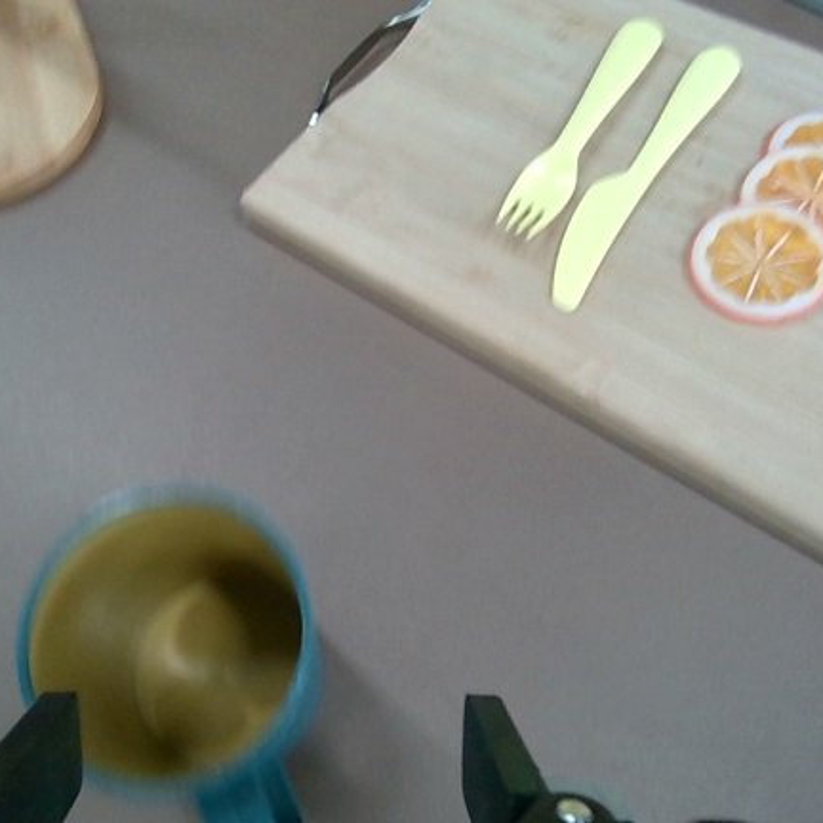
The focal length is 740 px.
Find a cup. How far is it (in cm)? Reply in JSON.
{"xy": [168, 608], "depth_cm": 25.5}
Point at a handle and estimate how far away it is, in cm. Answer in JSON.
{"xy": [254, 818], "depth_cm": 22.2}
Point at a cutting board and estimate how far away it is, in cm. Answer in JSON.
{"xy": [791, 420], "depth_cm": 29.5}
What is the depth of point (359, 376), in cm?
33.5
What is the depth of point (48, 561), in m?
0.313
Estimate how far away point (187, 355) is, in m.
0.346
